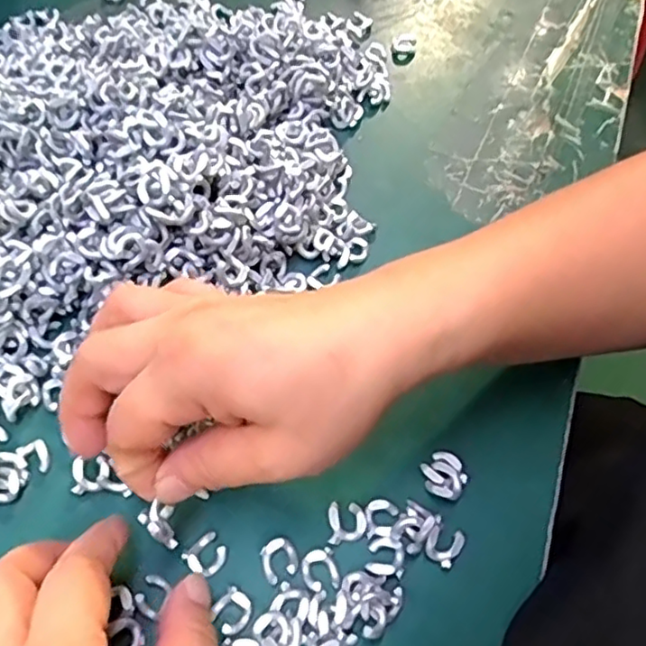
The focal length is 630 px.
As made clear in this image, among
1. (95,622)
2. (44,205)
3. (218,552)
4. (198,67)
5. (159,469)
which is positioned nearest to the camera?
(95,622)

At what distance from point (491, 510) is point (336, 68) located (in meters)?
0.26

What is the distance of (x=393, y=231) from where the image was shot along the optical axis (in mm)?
336

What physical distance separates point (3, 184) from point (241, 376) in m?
0.20

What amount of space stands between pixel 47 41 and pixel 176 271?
0.20 metres

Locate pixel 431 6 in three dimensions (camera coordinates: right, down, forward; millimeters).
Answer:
(74, -215, 425)

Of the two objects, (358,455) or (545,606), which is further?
(358,455)

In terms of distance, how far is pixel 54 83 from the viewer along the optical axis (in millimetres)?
337

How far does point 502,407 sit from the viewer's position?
0.952ft

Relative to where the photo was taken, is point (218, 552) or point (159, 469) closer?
point (159, 469)

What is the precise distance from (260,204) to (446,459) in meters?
0.15

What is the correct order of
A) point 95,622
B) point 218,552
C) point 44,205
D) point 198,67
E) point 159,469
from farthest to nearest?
point 198,67
point 44,205
point 218,552
point 159,469
point 95,622

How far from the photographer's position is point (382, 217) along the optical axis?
0.34 metres

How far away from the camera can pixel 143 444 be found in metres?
0.20

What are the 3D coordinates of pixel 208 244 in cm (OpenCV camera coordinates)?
(-5.4, -3.7, 29.4)

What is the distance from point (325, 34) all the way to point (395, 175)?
0.11m

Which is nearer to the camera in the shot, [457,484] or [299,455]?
[299,455]

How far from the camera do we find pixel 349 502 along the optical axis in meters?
0.26

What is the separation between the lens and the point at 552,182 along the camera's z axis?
0.36 meters

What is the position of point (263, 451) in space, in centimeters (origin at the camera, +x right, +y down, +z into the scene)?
(-1.9, 4.2, 20.2)

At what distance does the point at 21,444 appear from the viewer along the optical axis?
0.27 metres

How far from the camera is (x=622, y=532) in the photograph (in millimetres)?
222

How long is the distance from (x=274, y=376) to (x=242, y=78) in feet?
0.75
